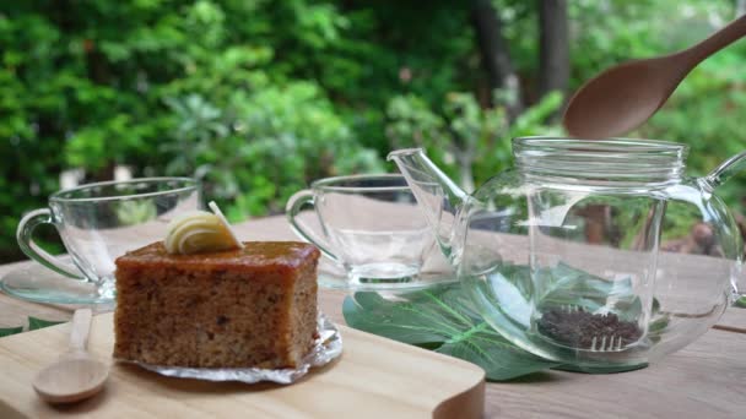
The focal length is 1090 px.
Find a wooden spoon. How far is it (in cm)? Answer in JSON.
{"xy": [73, 368], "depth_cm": 41.4}
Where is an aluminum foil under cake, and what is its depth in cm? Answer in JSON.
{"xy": [259, 374], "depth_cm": 41.5}
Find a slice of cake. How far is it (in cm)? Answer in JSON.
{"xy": [217, 305], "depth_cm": 42.8}
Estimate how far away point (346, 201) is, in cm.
55.4
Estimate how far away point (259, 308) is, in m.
0.426
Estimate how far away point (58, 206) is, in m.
0.528
